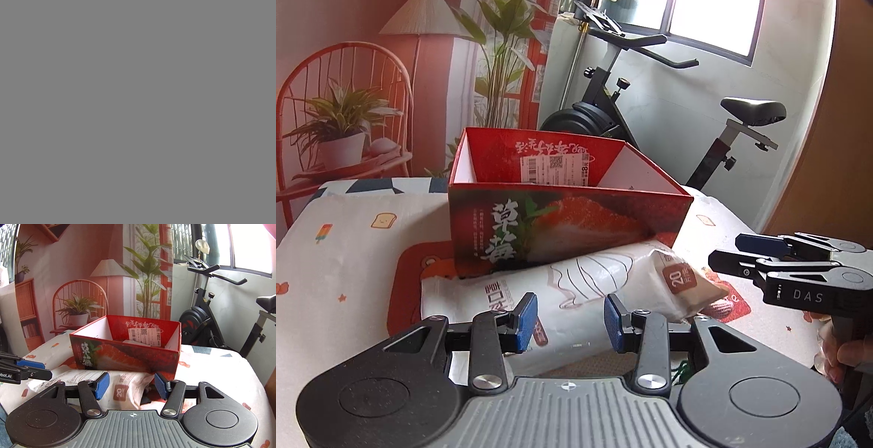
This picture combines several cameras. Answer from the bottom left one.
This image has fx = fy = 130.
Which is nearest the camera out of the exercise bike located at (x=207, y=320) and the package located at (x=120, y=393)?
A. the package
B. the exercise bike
A. the package

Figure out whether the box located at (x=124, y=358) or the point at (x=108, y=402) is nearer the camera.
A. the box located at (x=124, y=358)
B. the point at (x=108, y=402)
B. the point at (x=108, y=402)

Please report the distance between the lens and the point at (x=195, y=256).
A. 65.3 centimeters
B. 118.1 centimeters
B. 118.1 centimeters

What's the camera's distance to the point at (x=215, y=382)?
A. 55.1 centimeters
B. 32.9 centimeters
B. 32.9 centimeters

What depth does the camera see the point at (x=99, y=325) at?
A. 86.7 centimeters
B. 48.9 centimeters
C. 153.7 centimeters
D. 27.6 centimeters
B. 48.9 centimeters

